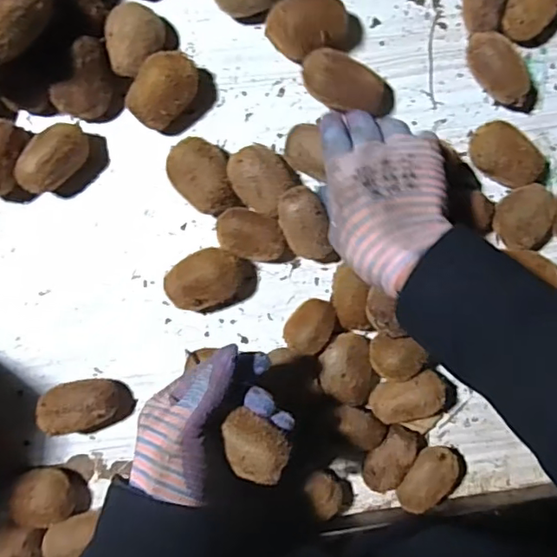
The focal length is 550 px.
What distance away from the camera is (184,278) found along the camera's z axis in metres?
0.484

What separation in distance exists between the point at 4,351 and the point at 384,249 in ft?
1.207

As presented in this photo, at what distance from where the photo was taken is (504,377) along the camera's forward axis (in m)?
0.347

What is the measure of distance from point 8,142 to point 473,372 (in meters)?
0.414

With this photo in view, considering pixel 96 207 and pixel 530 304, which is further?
pixel 96 207

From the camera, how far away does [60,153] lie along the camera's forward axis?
0.474m

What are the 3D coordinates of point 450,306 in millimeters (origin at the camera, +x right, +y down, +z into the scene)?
(117, 18, 359)

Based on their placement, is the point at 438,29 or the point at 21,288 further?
the point at 21,288

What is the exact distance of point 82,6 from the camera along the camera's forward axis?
46.3 centimetres

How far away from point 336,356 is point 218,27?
1.024ft

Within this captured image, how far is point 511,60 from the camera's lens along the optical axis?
17.23 inches

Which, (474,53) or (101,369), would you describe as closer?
(474,53)

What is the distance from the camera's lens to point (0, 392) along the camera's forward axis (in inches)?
21.47

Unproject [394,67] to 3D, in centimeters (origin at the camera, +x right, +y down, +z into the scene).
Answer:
(10.8, -19.3, 48.6)

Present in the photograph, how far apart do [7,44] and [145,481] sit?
32.4 centimetres

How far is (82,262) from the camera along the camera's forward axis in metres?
0.526

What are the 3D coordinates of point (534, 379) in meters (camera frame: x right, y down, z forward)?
(0.165, 0.064, 0.336)

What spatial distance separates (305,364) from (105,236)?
0.708 ft

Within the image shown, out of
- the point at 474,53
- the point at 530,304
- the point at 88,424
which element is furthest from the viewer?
the point at 88,424

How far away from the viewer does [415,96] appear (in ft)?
1.598

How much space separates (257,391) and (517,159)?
0.289 m

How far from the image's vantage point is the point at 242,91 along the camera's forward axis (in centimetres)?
50.0

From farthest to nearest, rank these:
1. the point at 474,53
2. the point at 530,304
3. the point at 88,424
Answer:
the point at 88,424, the point at 474,53, the point at 530,304
